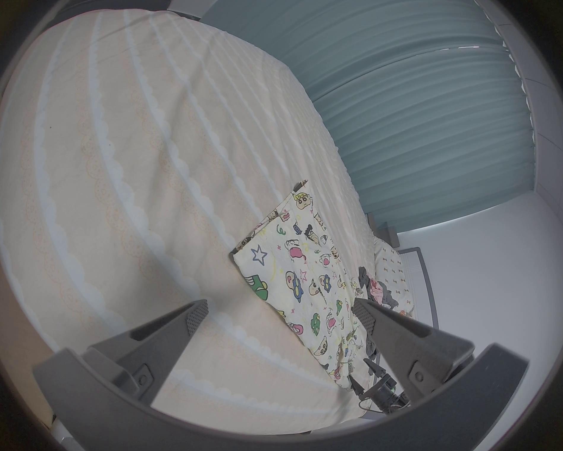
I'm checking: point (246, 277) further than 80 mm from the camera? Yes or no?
Yes.
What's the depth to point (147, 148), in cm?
13.2 cm.
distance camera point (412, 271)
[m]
1.139 m.
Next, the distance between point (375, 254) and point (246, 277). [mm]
1309 mm.
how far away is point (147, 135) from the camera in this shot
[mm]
132 mm.
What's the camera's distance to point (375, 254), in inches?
46.3 in.
